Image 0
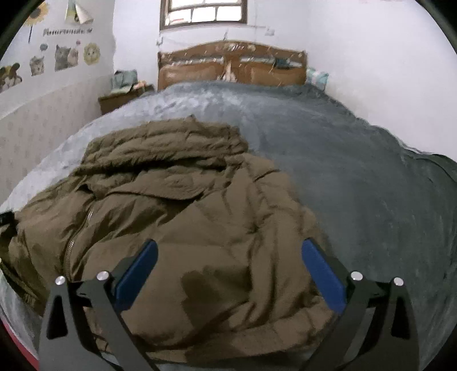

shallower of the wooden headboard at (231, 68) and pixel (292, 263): Pixel (292, 263).
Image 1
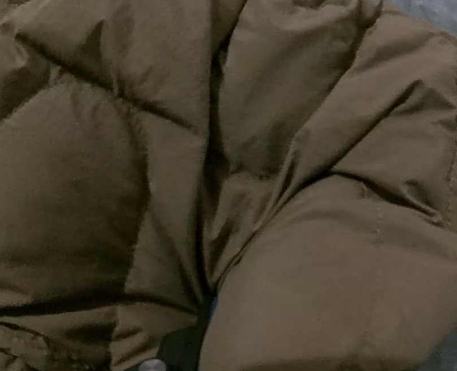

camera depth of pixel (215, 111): 130 millimetres.
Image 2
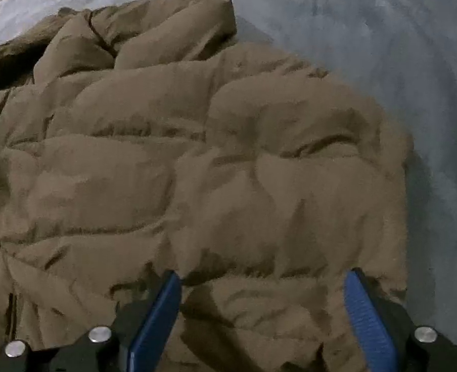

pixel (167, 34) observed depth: 239 millimetres.
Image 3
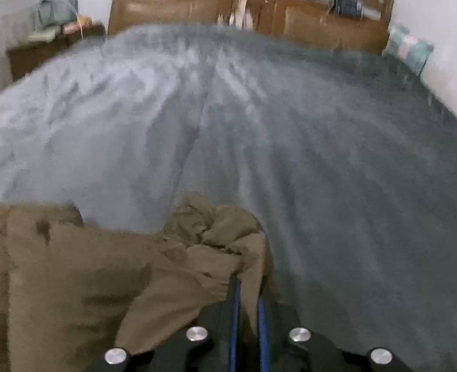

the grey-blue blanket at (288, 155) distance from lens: 474 millimetres.
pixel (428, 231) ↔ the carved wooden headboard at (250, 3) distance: 1504 millimetres.
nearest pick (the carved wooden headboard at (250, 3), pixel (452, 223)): Pixel (452, 223).
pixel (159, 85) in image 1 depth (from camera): 124 millimetres.
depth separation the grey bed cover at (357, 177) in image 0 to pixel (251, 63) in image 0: 1227 millimetres.
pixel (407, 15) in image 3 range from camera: 1034 millimetres.
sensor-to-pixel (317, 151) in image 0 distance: 477 millimetres.
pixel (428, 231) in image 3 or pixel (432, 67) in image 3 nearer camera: Pixel (428, 231) in image 3.
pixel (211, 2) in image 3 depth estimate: 1297 millimetres.
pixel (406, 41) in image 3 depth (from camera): 1042 millimetres.
